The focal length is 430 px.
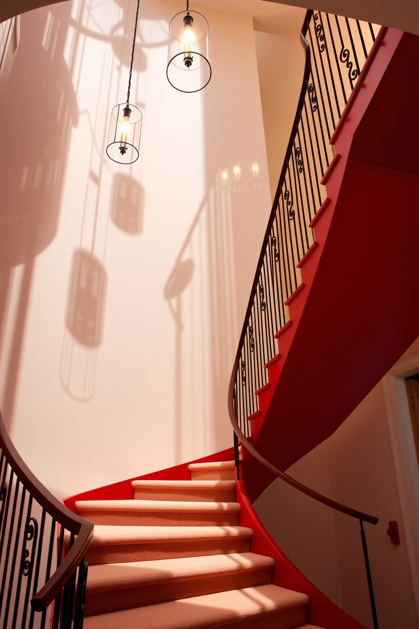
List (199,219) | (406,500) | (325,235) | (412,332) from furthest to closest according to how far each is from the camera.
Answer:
(199,219), (406,500), (412,332), (325,235)

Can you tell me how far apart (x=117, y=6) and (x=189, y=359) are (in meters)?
5.08

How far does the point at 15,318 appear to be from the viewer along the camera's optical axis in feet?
13.0

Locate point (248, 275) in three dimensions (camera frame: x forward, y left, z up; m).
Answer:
(5.78, -0.53, 0.53)

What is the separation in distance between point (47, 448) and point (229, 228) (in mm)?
3576

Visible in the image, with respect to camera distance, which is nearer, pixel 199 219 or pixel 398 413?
pixel 398 413

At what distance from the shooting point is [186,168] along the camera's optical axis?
5.88 m

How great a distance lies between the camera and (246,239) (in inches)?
233

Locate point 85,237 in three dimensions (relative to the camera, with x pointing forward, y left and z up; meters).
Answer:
(4.84, 1.40, 0.86)

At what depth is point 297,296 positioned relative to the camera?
3.43 meters

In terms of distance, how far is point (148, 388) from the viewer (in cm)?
473

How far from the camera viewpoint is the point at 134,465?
4.36 m

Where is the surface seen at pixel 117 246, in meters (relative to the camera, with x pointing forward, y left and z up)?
(5.07, 1.09, 0.80)

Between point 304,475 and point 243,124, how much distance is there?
5076 mm

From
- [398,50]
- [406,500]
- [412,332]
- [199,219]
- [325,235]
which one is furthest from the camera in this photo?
[199,219]

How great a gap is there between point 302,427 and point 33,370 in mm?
2630

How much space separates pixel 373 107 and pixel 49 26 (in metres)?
4.17

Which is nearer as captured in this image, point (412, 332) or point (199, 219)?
point (412, 332)

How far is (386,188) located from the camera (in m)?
2.78

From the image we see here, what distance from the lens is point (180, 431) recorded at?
475 cm

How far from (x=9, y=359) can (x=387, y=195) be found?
335 cm

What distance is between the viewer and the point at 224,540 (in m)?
3.26

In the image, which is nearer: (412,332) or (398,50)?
(398,50)
